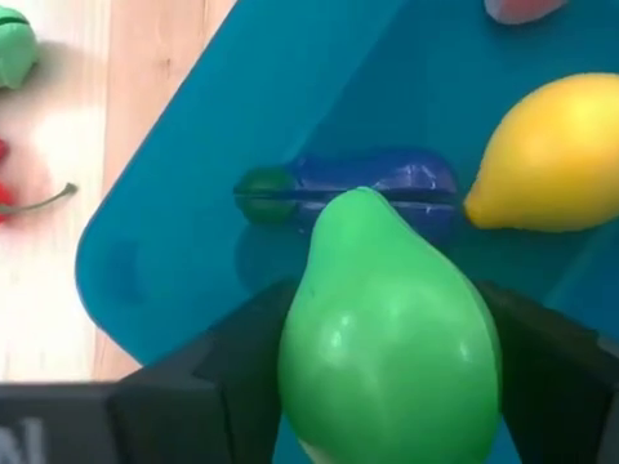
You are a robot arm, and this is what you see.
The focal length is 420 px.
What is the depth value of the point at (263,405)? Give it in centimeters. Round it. 8 cm or so.
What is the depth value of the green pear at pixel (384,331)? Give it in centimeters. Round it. 7 cm or so.
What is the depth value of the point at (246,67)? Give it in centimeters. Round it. 12 cm or so.
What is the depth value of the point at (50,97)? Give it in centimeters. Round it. 20 cm or so.
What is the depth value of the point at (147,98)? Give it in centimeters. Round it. 19 cm or so.
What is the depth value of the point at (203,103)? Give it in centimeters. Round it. 12 cm or so.
